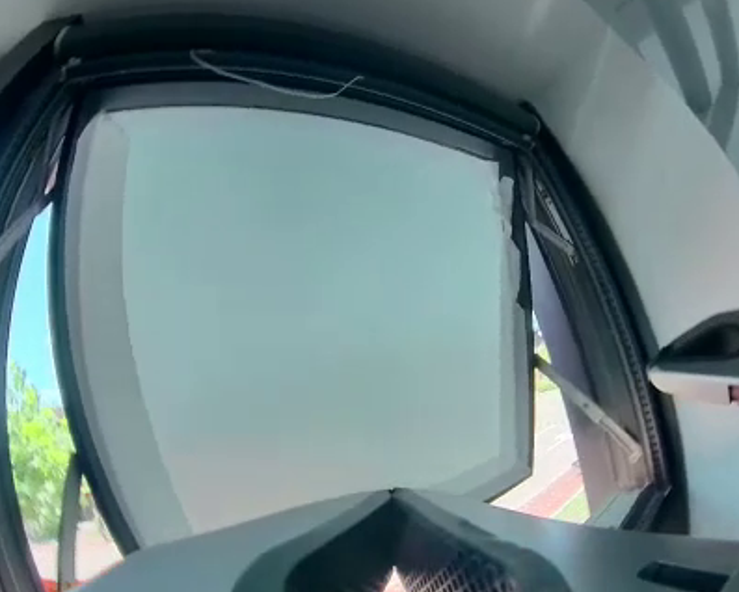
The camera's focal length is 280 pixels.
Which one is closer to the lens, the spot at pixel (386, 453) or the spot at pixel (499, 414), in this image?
the spot at pixel (386, 453)
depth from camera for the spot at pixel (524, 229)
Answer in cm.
about 56.8 cm
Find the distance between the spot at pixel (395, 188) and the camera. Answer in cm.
about 49.9 cm
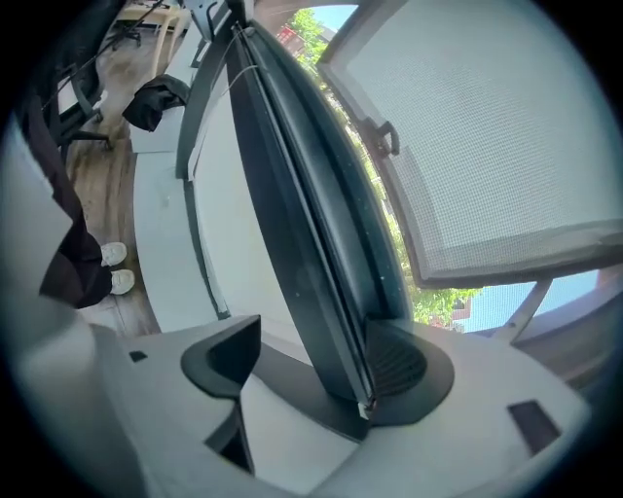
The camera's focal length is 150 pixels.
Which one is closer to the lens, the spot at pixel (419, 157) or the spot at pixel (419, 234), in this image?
the spot at pixel (419, 157)
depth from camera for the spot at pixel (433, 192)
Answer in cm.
about 26.8 cm
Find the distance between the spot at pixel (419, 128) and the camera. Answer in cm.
about 24.1 cm
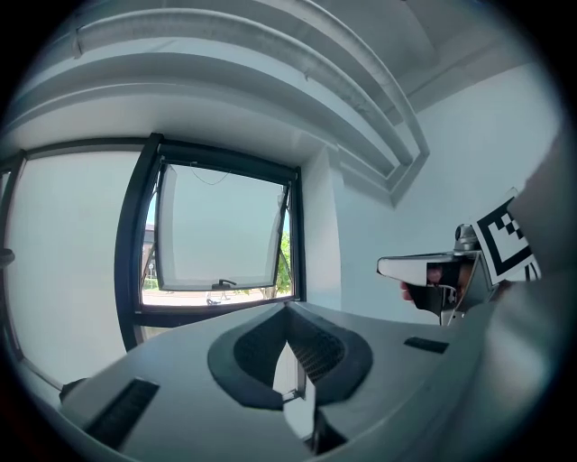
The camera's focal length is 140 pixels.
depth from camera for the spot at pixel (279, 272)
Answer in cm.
about 103.1 cm
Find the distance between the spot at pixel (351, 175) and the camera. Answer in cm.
about 89.9 cm
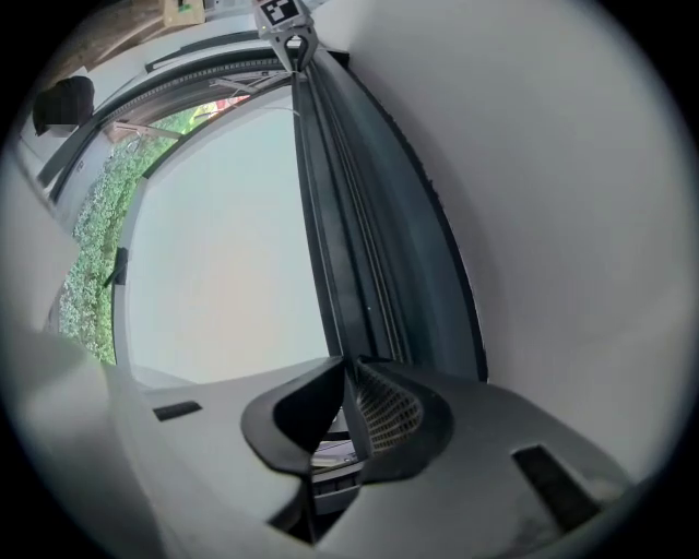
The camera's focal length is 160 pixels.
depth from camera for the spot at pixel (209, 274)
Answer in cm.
about 24.7 cm
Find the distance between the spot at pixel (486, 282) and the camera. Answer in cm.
about 15.8 cm
